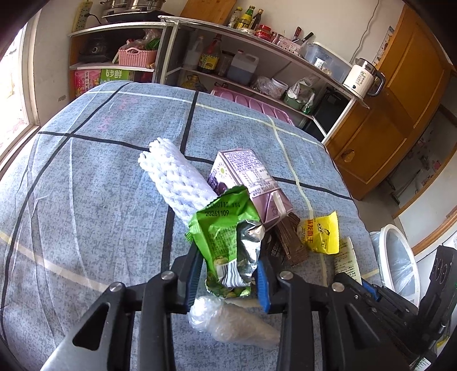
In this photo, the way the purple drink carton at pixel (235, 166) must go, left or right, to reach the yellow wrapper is right.
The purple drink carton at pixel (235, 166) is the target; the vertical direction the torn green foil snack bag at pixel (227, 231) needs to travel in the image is up.
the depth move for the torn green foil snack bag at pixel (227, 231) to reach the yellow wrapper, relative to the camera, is farther
